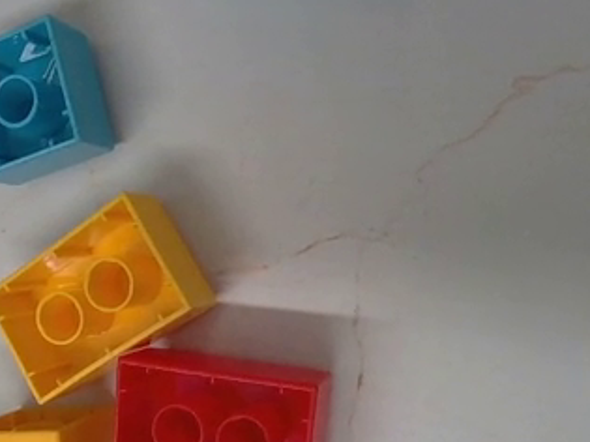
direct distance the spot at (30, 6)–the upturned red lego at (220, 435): 0.127 m
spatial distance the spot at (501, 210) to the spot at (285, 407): 0.066 m
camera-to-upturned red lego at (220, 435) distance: 0.163 m
